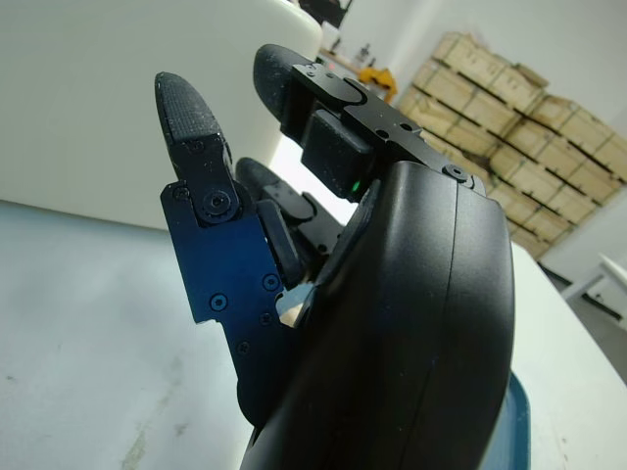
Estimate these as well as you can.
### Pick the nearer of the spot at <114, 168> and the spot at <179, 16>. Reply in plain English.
The spot at <179, 16> is closest.

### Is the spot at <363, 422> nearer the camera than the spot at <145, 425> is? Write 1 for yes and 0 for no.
1

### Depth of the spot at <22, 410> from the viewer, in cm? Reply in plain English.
That's 15.8 cm.

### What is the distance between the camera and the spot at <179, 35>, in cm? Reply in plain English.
About 19.1 cm.

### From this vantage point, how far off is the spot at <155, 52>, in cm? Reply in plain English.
I'd say 19.4 cm.

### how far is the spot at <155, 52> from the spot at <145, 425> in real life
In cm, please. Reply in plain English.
approx 24.0 cm

